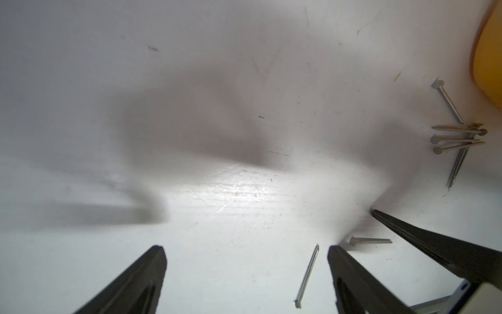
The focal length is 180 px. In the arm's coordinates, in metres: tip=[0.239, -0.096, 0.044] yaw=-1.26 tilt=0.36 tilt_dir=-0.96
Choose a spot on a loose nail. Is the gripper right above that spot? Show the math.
Loose nail: pixel (307, 274)
Going straight down, the gripper lands at: (232, 212)
Offset right in the image ≈ 0.075 m
Offset up in the image ≈ -0.092 m
Image right, in the arm's axes = (cos(yaw), sin(yaw)) = (cos(-1.26), sin(-1.26)) = (0.306, -0.952)
Image up, in the arm's axes = (-sin(yaw), cos(yaw)) = (0.952, 0.306)
Move = offset right × image right + offset up × image up = 0.075 × (0.306, -0.952) + (-0.092) × (0.952, 0.306) = (-0.065, -0.100) m
New position = tip + move = (0.239, -0.096) + (-0.065, -0.100) = (0.174, -0.196) m
Length of the move = √((-0.065)² + (-0.100)²) = 0.119 m
Lined up (within 0.02 m)? 0.119 ≥ 0.02, so no
